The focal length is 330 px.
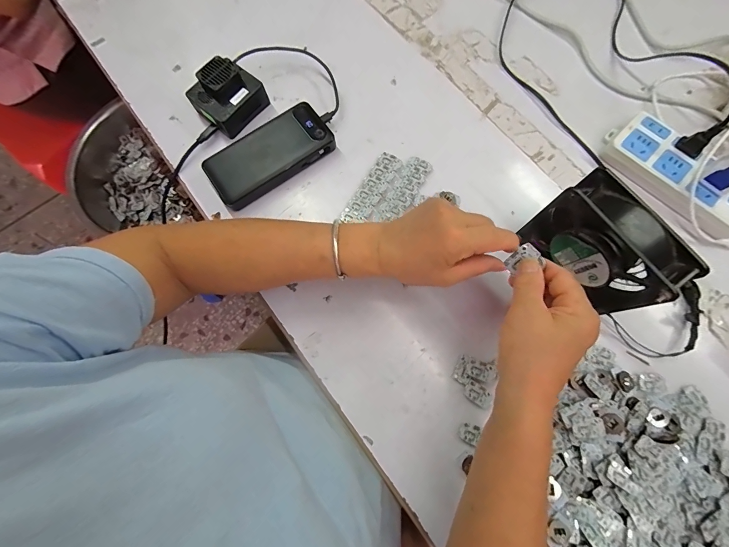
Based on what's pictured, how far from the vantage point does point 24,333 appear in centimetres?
18.5

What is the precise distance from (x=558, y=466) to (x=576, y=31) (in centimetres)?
56.0

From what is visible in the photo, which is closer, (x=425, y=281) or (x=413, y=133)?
(x=425, y=281)

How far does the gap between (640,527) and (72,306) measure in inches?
19.34

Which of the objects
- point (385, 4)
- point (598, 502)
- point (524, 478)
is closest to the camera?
point (524, 478)

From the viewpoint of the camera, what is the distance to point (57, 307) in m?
0.205

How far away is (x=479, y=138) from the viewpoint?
1.400 ft

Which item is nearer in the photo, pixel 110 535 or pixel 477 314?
pixel 110 535

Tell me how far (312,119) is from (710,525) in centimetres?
58.4

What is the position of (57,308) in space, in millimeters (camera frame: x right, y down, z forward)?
(-193, 22, 205)

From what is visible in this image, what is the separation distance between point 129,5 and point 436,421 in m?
0.737

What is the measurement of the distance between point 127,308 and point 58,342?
0.148 feet

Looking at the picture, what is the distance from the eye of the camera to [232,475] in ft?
0.701

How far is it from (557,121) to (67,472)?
22.41 inches

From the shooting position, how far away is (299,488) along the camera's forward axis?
9.23 inches

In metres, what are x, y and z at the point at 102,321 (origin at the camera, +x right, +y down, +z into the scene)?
(-0.181, 0.033, 0.224)

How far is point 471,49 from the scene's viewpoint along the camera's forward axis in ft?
1.521

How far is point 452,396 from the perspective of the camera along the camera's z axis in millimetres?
344

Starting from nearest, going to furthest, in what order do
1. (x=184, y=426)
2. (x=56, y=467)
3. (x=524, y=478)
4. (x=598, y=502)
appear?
1. (x=56, y=467)
2. (x=184, y=426)
3. (x=524, y=478)
4. (x=598, y=502)

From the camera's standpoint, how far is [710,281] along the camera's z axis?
1.212 ft

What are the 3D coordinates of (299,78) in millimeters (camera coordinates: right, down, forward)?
(-91, -274, 456)

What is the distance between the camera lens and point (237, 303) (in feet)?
3.795

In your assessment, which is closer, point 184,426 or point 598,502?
point 184,426
